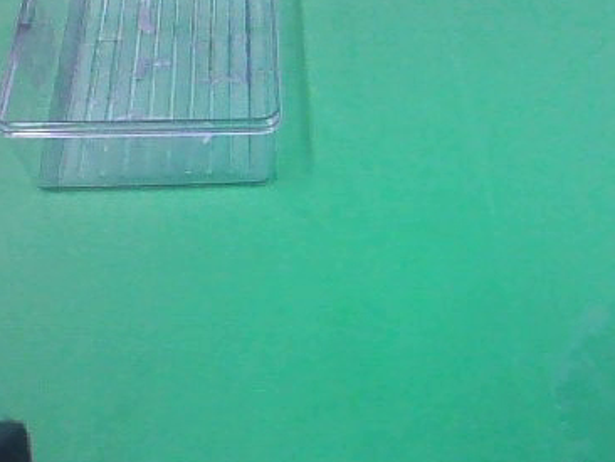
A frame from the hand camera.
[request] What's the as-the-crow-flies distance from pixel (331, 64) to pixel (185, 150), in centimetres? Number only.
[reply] 12.1
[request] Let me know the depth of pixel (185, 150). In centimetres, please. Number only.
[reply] 41.7
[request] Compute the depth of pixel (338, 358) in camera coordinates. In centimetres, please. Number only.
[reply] 37.5
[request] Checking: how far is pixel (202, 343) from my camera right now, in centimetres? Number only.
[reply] 37.9
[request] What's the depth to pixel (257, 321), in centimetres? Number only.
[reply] 38.6
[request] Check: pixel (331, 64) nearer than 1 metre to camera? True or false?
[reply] true
